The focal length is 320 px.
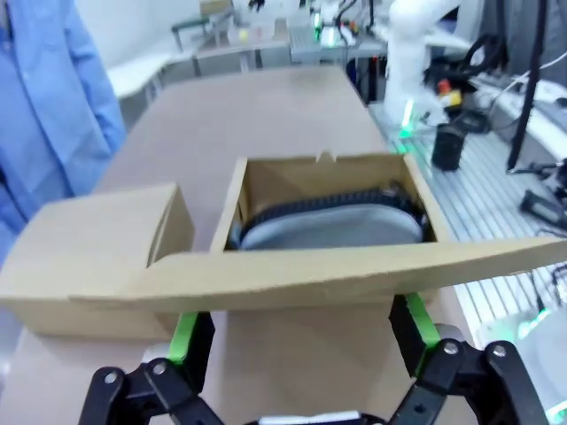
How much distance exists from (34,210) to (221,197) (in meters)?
0.447

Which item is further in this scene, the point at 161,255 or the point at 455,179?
the point at 455,179

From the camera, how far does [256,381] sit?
293 millimetres

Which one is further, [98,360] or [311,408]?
[98,360]

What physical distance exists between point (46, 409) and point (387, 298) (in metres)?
0.433

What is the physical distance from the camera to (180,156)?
2.038 feet

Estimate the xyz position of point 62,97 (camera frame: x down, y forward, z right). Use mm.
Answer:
(-271, 573, -501)

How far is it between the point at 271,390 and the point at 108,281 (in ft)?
0.641

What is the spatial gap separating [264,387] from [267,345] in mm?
47

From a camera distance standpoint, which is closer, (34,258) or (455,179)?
(34,258)

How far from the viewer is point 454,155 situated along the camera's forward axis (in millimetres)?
714

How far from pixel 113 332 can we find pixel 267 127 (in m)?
0.506

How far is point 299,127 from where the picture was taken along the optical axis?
25.94 inches

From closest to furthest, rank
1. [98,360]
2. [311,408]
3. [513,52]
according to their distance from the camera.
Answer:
[311,408], [98,360], [513,52]

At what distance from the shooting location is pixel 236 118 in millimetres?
723

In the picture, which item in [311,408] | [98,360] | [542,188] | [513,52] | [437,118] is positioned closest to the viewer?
[311,408]

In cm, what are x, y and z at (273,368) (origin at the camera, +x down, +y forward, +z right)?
(15.4, 30.2, -1.0)

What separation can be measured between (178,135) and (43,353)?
530mm

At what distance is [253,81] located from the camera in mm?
903

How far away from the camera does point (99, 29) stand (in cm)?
212.8

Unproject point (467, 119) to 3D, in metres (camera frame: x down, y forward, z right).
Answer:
(-0.321, 0.902, 0.603)

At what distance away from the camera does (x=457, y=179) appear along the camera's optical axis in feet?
2.330

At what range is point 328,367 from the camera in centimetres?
29.7
